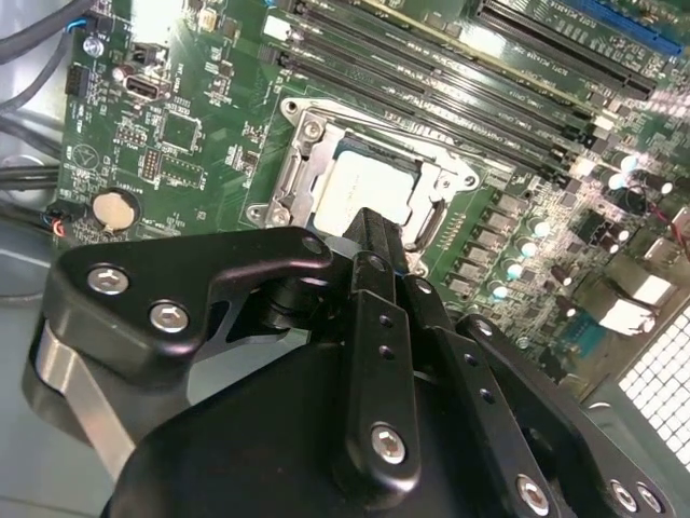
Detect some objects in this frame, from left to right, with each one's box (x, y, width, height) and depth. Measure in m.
black cable: [0, 117, 61, 43], 0.216 m
black cable: [0, 178, 57, 13], 0.222 m
black cable: [0, 165, 59, 16], 0.221 m
black cable: [0, 169, 58, 13], 0.220 m
green motherboard: [58, 0, 632, 380], 0.210 m

